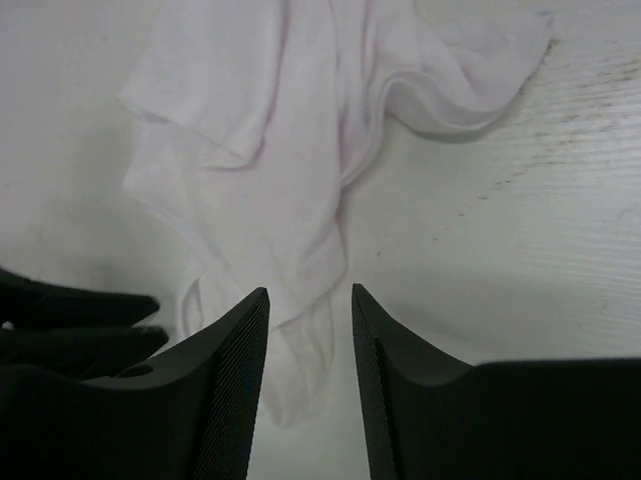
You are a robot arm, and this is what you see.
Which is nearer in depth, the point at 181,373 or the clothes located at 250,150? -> the point at 181,373
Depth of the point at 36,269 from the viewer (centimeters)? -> 40.4 centimeters
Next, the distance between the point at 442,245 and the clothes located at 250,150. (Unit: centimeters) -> 13.2 centimeters
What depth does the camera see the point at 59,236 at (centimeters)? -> 37.7 centimeters
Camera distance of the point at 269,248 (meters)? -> 0.241 meters
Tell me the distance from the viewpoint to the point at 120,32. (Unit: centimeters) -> 31.6 centimeters
